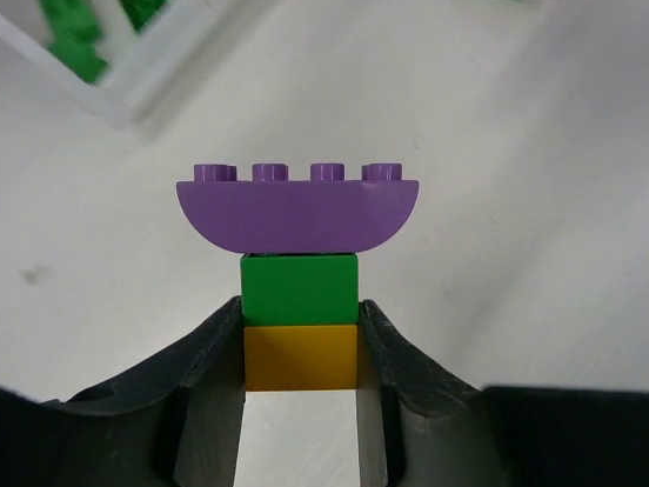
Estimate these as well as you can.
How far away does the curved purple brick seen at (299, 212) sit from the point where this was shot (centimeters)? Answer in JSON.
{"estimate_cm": 11.7}

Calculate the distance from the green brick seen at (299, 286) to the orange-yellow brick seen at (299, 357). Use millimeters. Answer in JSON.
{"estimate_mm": 20}

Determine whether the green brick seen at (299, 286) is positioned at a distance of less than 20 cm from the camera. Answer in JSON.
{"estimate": true}

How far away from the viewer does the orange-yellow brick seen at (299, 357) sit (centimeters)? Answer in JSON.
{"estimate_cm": 12.6}

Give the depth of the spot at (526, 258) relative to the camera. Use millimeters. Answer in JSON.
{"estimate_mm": 266}

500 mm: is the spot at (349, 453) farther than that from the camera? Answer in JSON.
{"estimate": false}

